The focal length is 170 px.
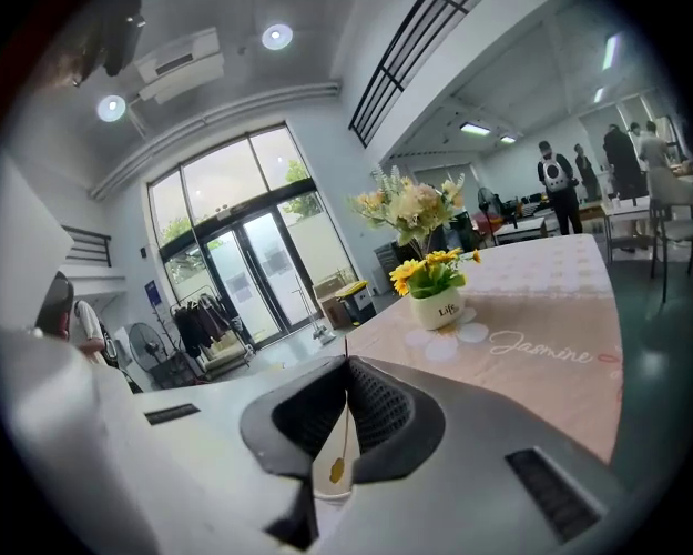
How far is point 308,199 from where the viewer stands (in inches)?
124.59

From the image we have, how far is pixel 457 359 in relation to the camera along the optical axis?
0.229m

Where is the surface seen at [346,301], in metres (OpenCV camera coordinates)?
(-0.001, 0.306, 2.132)

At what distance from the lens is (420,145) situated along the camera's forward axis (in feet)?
9.815

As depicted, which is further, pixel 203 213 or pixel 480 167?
pixel 480 167

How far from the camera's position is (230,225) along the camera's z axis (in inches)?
105.97

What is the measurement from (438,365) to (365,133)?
4033 mm

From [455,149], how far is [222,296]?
674.6cm

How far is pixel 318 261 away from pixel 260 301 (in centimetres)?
134.3

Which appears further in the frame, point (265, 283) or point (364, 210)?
point (265, 283)

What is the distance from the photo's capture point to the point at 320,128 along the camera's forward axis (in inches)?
112.97

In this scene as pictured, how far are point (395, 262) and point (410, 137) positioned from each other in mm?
2461

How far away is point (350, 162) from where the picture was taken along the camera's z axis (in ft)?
10.023

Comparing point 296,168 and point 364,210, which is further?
point 296,168

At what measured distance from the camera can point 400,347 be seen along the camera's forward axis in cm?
33.9

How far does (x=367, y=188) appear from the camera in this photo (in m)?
3.167

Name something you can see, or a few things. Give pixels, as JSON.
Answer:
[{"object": "cup", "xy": [333, 485]}]

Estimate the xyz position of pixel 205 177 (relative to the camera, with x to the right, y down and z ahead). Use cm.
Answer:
(-288.5, -203.9, 252.5)
